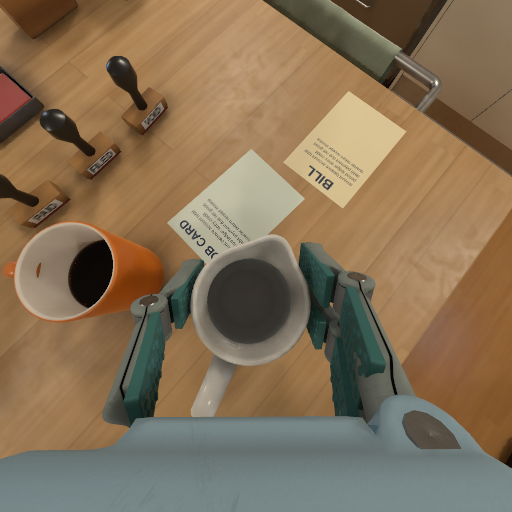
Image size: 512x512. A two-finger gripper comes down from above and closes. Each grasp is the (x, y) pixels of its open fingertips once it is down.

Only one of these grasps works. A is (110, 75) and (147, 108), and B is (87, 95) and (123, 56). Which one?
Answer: A

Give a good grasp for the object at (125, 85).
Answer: [[118, 108], [143, 70]]

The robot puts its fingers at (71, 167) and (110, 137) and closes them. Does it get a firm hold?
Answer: No

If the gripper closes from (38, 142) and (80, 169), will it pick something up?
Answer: No

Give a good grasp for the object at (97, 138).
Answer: [[47, 144], [100, 130]]

